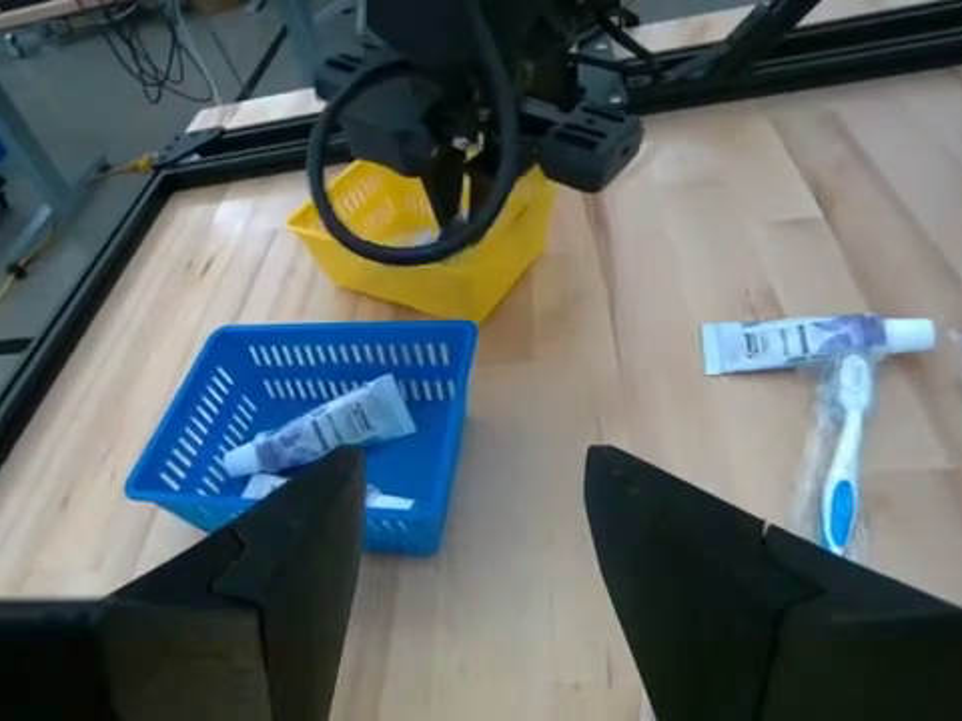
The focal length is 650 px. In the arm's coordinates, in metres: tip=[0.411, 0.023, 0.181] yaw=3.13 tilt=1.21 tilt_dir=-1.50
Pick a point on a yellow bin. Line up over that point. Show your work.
Yellow bin: at (451, 289)
Where the gripper would land: below the picture
Error right in the picture ≈ -0.020 m
Error up in the picture ≈ 0.247 m
Picture right, in the arm's axes = (cos(yaw), sin(yaw)) = (cos(3.13), sin(3.13)) = (-1.000, 0.012)
Picture up, in the arm's axes = (-sin(yaw), cos(yaw)) = (-0.012, -1.000)
Move = error right × picture right + error up × picture up = -0.020 × (-1.000, 0.012) + 0.247 × (-0.012, -1.000) = (0.017, -0.247) m
Goal = tip + move = (0.411, 0.023) + (0.017, -0.247) = (0.428, -0.224) m
Length of the move = √(0.017² + (-0.247)²) = 0.248 m
Lined up before moving (within 0.02 m)? 0.248 ≥ 0.02, so no
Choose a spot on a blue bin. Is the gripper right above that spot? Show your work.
Blue bin: at (269, 371)
Where the gripper would land: below the picture
Error right in the picture ≈ -0.130 m
Error up in the picture ≈ 0.212 m
Picture right, in the arm's axes = (cos(yaw), sin(yaw)) = (cos(3.13), sin(3.13)) = (-1.000, 0.012)
Picture up, in the arm's axes = (-sin(yaw), cos(yaw)) = (-0.012, -1.000)
Move = error right × picture right + error up × picture up = -0.130 × (-1.000, 0.012) + 0.212 × (-0.012, -1.000) = (0.127, -0.214) m
Goal = tip + move = (0.411, 0.023) + (0.127, -0.214) = (0.538, -0.191) m
Length of the move = √(0.127² + (-0.214)²) = 0.249 m
Lined up (within 0.02 m)? 0.249 ≥ 0.02, so no
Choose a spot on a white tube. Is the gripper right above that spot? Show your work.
White tube: at (359, 419)
Where the gripper would land: below the picture
Error right in the picture ≈ -0.076 m
Error up in the picture ≈ 0.171 m
Picture right, in the arm's axes = (cos(yaw), sin(yaw)) = (cos(3.13), sin(3.13)) = (-1.000, 0.012)
Picture up, in the arm's axes = (-sin(yaw), cos(yaw)) = (-0.012, -1.000)
Move = error right × picture right + error up × picture up = -0.076 × (-1.000, 0.012) + 0.171 × (-0.012, -1.000) = (0.074, -0.172) m
Goal = tip + move = (0.411, 0.023) + (0.074, -0.172) = (0.485, -0.149) m
Length of the move = √(0.074² + (-0.172)²) = 0.187 m
Lined up (within 0.02 m)? 0.187 ≥ 0.02, so no
